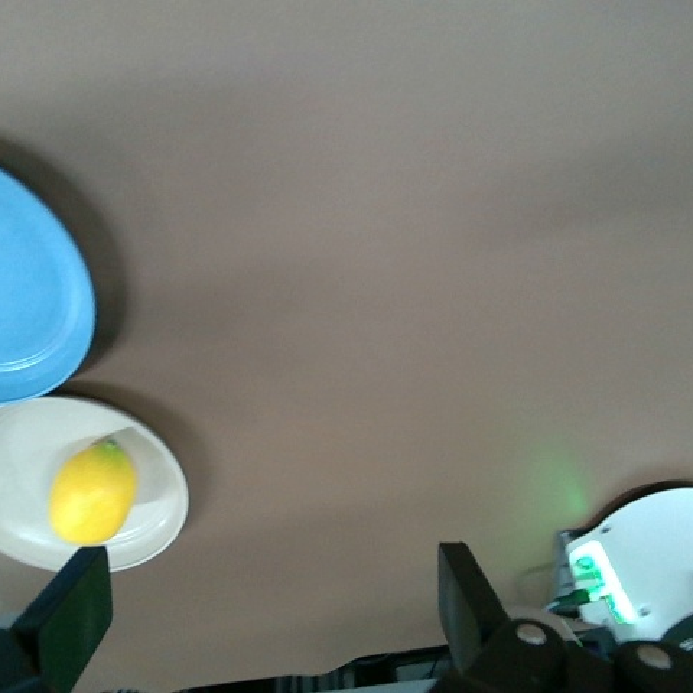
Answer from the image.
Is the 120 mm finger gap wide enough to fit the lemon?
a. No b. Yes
b
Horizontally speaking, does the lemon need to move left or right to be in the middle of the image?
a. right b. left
a
